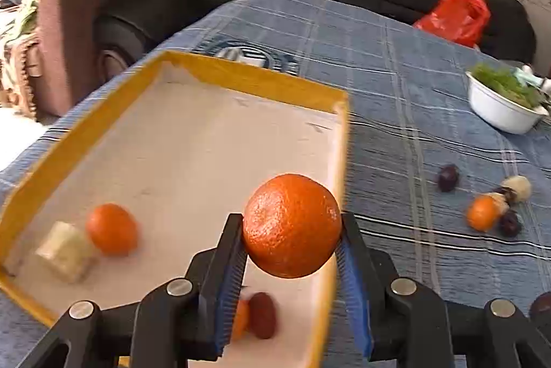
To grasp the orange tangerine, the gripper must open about 33 mm.
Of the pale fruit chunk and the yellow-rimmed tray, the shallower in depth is the pale fruit chunk.
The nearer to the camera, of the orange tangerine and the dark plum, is the orange tangerine.
